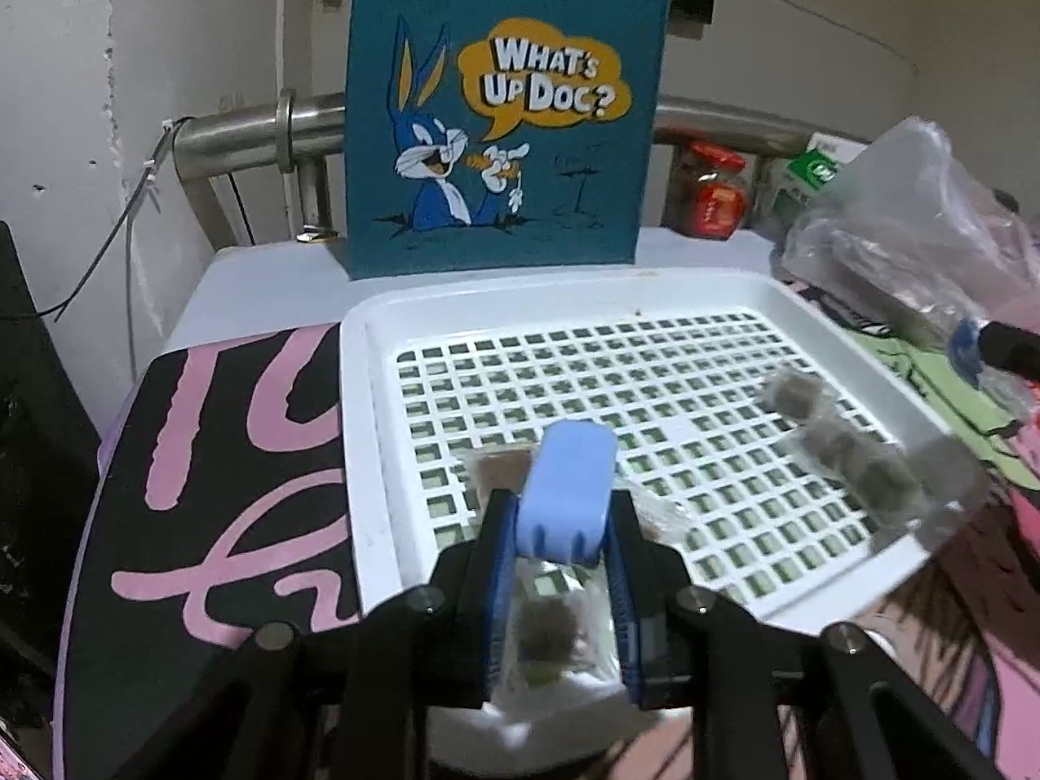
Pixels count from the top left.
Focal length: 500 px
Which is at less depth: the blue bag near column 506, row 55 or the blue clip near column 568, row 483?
The blue clip.
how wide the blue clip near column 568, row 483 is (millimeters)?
20 mm.
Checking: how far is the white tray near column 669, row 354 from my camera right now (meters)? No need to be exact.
0.31 m.
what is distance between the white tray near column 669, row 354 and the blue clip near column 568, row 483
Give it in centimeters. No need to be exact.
21 cm.
